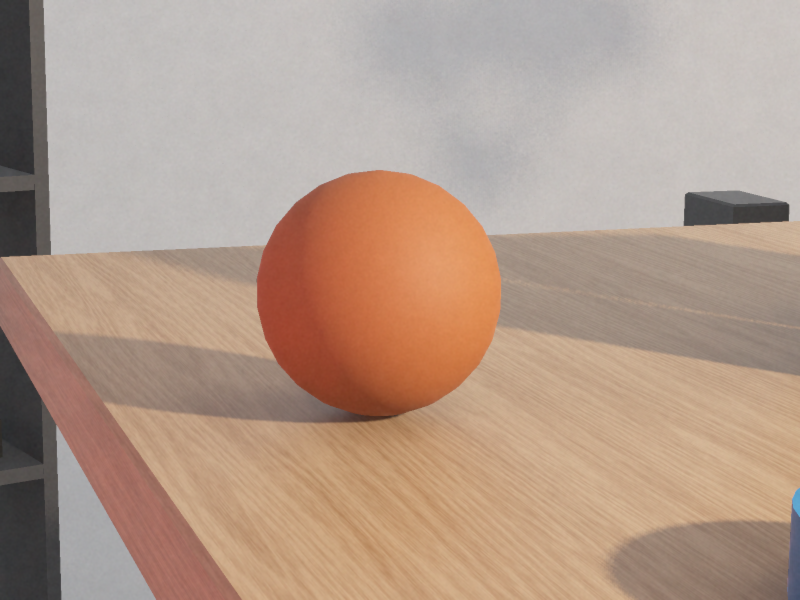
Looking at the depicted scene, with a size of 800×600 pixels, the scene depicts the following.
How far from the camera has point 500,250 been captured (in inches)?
29.51

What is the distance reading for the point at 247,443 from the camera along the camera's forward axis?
0.445 metres

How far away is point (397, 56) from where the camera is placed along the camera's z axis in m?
4.007

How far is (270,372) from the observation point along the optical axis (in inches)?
20.57

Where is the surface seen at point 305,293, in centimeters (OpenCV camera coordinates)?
(-2.4, -0.2, 44.4)

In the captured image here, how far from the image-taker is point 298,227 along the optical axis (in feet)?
1.482

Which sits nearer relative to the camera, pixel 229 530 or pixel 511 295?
pixel 229 530

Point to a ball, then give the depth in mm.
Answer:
(378, 293), 438 mm

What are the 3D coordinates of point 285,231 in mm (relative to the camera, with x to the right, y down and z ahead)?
(-30, -18, 455)

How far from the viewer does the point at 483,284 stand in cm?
45.3

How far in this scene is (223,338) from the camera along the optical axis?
1.867ft

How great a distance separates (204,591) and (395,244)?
4.61 inches

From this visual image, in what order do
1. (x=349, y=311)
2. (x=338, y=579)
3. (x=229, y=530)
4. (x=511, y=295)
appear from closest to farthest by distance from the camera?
1. (x=338, y=579)
2. (x=229, y=530)
3. (x=349, y=311)
4. (x=511, y=295)

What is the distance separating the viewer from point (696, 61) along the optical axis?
387.7 cm

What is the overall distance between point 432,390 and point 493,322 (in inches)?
0.98

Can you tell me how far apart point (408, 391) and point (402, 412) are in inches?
0.62

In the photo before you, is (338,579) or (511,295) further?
(511,295)

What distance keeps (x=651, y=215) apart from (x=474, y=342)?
3.557 m
